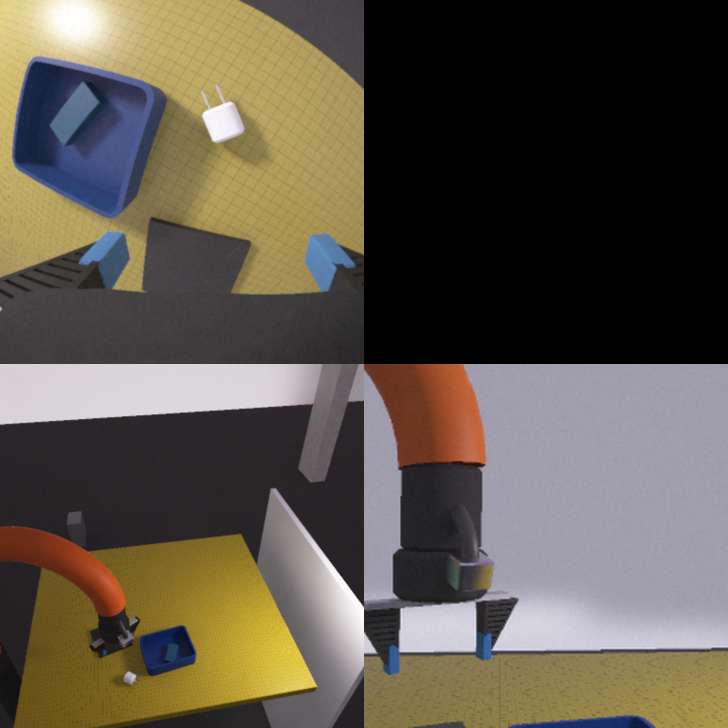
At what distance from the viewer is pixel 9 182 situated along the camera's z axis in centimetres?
25.2

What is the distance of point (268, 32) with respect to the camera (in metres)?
0.150

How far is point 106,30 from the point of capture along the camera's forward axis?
17.3cm

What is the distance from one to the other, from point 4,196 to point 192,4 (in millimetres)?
361

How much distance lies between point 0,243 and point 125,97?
14.91 inches

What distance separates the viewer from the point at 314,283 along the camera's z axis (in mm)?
219

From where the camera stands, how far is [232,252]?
8.31 inches

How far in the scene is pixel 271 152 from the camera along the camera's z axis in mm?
183

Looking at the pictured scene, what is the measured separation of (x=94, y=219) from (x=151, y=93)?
162 mm

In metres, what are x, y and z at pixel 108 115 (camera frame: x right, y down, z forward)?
(-0.073, -0.063, 0.196)

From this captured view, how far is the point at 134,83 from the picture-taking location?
5.81 inches

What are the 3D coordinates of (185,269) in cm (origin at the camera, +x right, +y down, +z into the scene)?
(0.2, 9.8, 22.7)

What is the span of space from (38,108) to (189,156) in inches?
7.16

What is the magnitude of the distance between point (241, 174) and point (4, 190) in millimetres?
343

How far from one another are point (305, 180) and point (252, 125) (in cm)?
7.7

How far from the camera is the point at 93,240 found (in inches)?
9.77

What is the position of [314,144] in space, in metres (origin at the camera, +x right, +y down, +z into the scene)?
(0.124, -0.036, 0.173)

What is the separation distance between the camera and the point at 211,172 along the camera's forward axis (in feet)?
0.650
